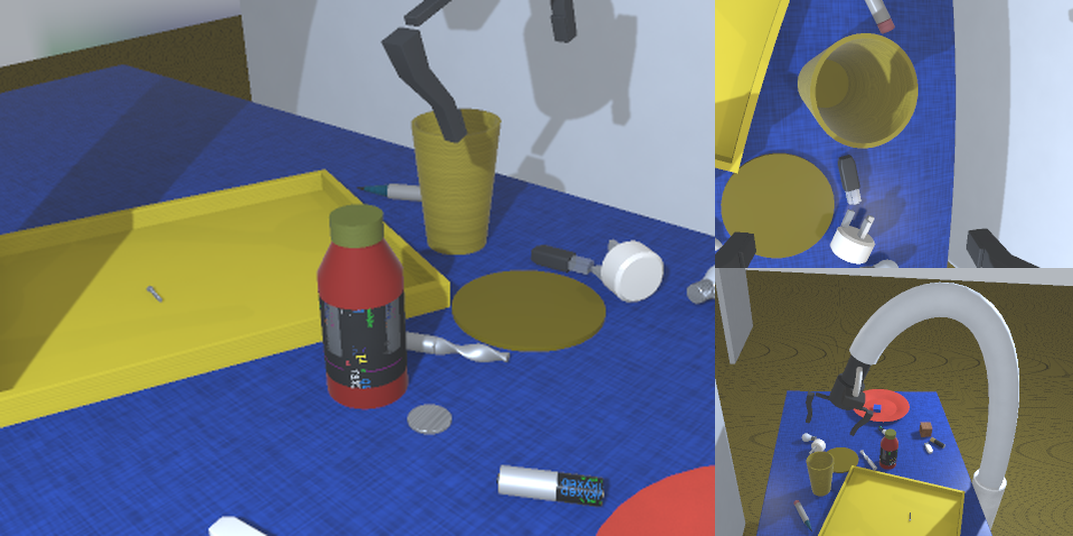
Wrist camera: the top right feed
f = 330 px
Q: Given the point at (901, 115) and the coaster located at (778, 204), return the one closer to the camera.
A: Looks like the point at (901, 115).
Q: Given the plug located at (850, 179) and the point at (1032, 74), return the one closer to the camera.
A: Looks like the plug located at (850, 179).
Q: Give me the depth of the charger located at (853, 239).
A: 28.6cm or so.
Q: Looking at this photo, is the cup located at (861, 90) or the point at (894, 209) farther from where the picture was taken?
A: The point at (894, 209) is more distant.
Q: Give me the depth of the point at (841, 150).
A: I'd say 30.2cm.
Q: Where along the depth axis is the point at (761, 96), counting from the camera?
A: About 26.1cm from the camera.
